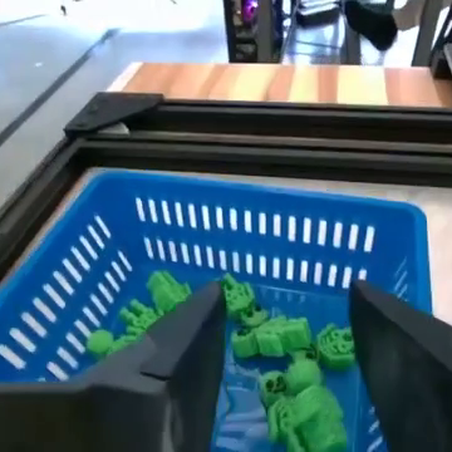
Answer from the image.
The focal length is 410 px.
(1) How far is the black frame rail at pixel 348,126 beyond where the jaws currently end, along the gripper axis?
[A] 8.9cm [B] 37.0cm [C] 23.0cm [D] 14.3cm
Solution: [C] 23.0cm
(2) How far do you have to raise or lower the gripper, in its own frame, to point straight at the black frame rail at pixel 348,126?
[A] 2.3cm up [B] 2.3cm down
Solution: [A] 2.3cm up
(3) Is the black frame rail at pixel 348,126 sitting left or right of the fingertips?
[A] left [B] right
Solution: [B] right
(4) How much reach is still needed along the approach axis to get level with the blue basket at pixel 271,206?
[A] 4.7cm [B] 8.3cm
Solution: [B] 8.3cm
